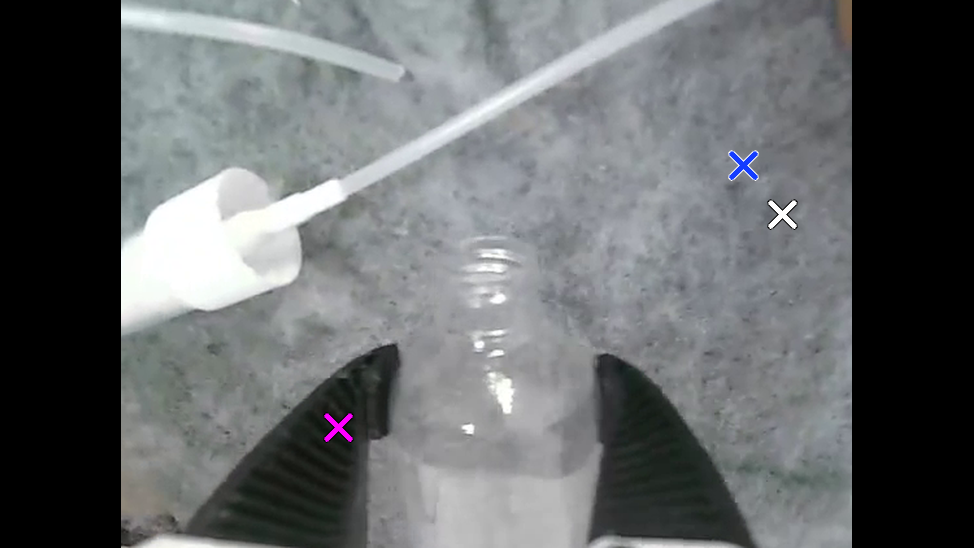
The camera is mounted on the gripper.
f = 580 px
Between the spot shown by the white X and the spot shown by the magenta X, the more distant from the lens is the spot shown by the white X.
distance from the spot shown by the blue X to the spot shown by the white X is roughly 1.5 cm
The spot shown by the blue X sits 12.5 cm from the camera.
